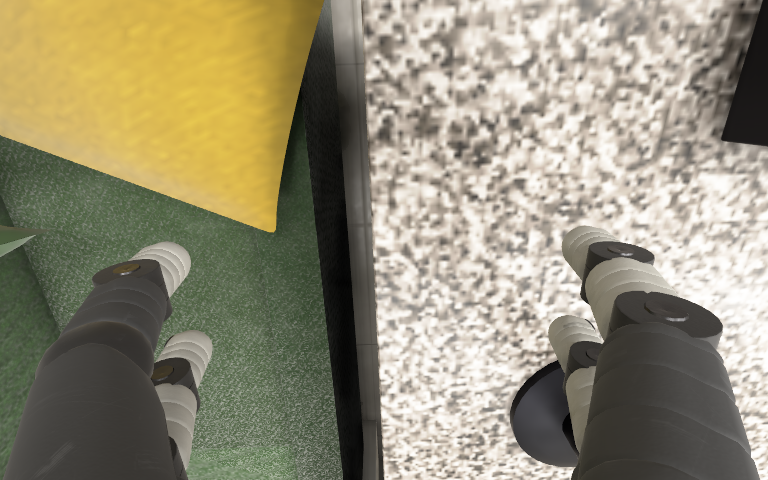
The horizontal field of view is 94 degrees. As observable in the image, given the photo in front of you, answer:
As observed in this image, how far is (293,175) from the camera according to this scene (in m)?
0.548

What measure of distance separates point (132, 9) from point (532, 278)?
0.469 meters

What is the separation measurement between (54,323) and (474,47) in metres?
0.839

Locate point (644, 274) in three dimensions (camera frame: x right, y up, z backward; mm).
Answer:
(64, -8, -87)

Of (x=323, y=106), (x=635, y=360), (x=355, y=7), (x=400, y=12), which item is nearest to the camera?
(x=635, y=360)

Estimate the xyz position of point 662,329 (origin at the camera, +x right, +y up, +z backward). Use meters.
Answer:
(0.051, -0.016, -0.066)

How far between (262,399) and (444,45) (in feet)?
2.446

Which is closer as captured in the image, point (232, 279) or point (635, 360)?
point (635, 360)

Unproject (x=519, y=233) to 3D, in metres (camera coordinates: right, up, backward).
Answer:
(0.093, 0.004, -0.245)

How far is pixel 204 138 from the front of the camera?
426 millimetres

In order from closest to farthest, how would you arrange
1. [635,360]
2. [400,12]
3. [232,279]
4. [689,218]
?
1. [635,360]
2. [400,12]
3. [689,218]
4. [232,279]

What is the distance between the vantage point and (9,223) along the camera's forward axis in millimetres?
583

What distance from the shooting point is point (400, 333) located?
0.897 feet

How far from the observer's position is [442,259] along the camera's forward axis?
0.251 metres

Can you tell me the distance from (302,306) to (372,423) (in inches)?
44.84

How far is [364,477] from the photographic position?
1325 mm

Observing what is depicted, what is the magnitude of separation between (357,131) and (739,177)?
988mm

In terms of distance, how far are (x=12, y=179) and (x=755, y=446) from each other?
3.259 feet

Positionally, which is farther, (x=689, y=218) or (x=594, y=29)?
(x=689, y=218)

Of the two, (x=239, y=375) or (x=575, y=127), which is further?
(x=239, y=375)

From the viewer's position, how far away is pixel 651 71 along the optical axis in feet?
0.687

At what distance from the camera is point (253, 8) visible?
0.380 meters

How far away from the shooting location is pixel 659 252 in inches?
9.93
